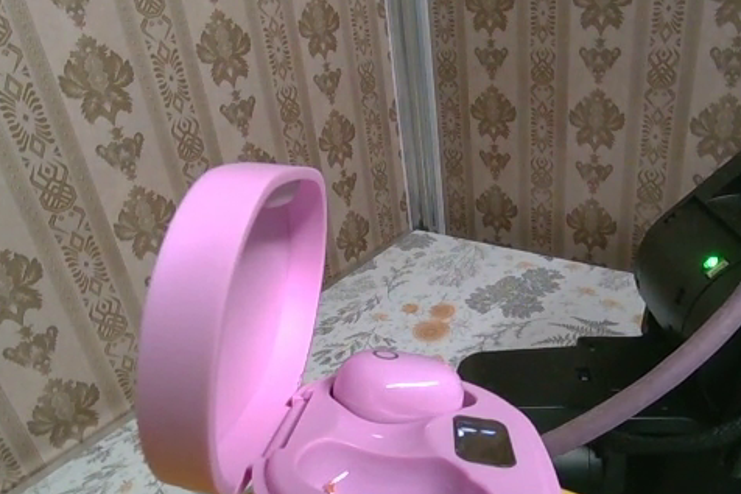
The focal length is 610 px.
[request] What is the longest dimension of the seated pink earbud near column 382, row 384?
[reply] approx. 2.0 cm
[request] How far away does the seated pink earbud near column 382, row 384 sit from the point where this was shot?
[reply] approx. 9.1 cm
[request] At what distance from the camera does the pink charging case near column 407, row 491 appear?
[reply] approx. 7.7 cm
